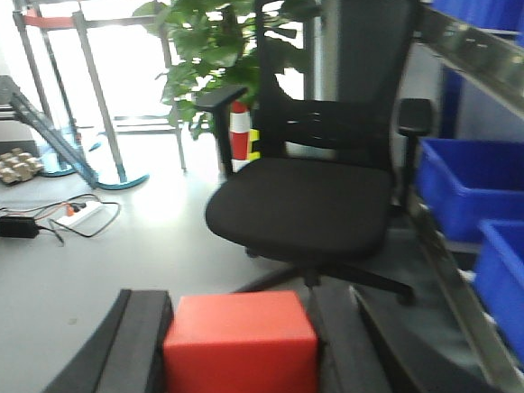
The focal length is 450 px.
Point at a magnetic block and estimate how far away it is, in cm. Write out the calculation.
Pixel: (240, 351)
Edges: (164, 359), (316, 359)
Apparent span = 316 - 164 = 152 px
Physical span: about 3.0 cm
Depth = focal length * physical span / apparent span = 450 * 3.0 / 152 = 8.9 cm
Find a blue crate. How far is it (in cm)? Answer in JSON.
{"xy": [448, 183], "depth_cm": 118.0}
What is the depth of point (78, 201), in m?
2.23
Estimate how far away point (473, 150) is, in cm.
134.9
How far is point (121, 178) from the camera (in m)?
2.36
